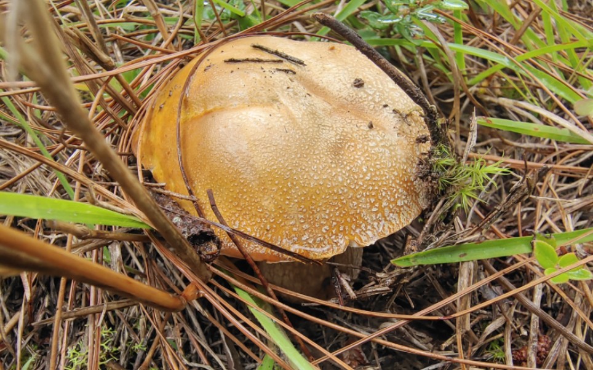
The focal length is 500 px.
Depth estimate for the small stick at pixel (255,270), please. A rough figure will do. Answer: The camera is separated from the small stick at pixel (255,270) by 6 in.
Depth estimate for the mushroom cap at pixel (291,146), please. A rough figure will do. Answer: The camera is separated from the mushroom cap at pixel (291,146) by 6 in.
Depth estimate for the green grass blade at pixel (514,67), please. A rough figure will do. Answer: The camera is separated from the green grass blade at pixel (514,67) by 8 in.
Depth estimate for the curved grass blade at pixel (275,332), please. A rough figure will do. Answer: The camera is separated from the curved grass blade at pixel (275,332) by 6 in.
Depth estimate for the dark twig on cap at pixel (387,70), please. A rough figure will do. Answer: The camera is separated from the dark twig on cap at pixel (387,70) by 7 in.
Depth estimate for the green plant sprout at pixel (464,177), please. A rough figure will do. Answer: The camera is separated from the green plant sprout at pixel (464,177) by 7 in.
